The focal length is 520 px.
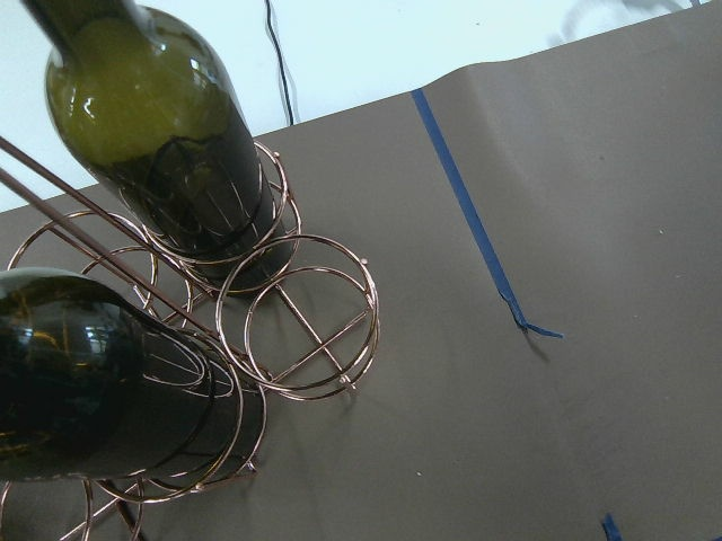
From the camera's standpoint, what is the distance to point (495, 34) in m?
0.576

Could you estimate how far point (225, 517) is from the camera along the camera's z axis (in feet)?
1.162

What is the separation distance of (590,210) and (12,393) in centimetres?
40.0

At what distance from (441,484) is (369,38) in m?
0.457

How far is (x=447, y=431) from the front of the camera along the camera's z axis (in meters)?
0.368

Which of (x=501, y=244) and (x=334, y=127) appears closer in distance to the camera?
(x=501, y=244)

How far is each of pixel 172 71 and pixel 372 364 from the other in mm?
249

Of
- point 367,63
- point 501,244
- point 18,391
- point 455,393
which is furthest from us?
point 367,63

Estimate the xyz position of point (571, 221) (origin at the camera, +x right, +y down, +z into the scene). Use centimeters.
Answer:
(16.6, -4.1, 41.6)

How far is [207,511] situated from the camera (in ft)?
1.169

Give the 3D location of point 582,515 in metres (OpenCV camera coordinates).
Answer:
(0.147, 0.161, 0.348)

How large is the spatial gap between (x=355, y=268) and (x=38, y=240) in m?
0.258

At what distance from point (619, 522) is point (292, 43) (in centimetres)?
53.8

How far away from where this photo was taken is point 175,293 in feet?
1.335

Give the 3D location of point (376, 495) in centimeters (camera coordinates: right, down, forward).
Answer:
(1.0, 15.1, 35.6)

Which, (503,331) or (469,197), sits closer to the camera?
(503,331)

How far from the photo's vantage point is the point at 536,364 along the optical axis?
1.250ft

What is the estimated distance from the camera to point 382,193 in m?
0.429

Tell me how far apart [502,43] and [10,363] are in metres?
0.564

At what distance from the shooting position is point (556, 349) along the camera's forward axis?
384mm

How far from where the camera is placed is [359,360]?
0.379 meters

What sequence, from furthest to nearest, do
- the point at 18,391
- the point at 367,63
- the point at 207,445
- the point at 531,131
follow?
the point at 367,63, the point at 531,131, the point at 207,445, the point at 18,391

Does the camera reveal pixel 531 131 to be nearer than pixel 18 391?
No
